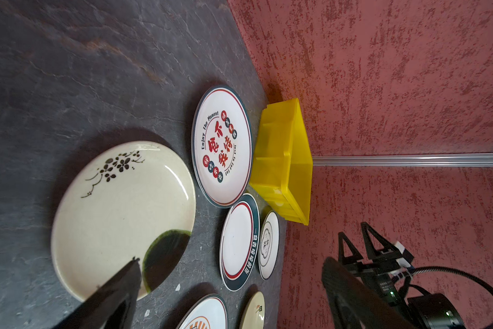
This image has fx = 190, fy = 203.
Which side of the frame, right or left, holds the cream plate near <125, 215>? left
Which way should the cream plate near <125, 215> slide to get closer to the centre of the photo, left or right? right
